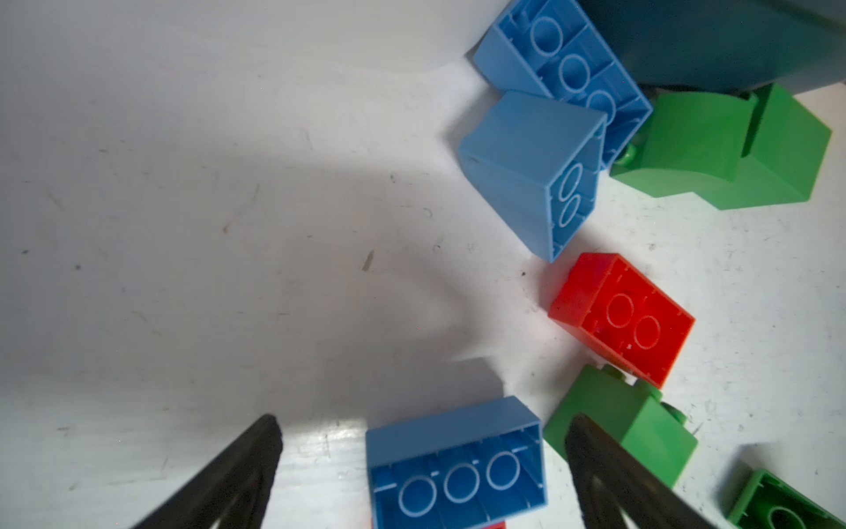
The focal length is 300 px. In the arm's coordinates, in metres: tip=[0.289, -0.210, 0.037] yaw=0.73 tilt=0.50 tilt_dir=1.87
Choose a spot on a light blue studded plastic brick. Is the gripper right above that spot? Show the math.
Light blue studded plastic brick: at (530, 153)
Going straight down, the gripper lands at: (402, 389)
Error right in the image ≈ 0.037 m
Error up in the image ≈ 0.084 m
Image right, in the arm's axes = (cos(yaw), sin(yaw)) = (cos(0.73), sin(0.73)) = (0.745, 0.667)
Image up, in the arm's axes = (-sin(yaw), cos(yaw)) = (-0.667, 0.745)
Move = error right * image right + error up * image up = 0.037 * (0.745, 0.667) + 0.084 * (-0.667, 0.745) = (-0.028, 0.087) m
New position = tip + move = (0.289, -0.210) + (-0.028, 0.087) = (0.261, -0.123) m
Length of the move = sqrt((-0.028)^2 + 0.087^2) = 0.091 m
Lined up (within 0.02 m)? 0.091 >= 0.02, so no
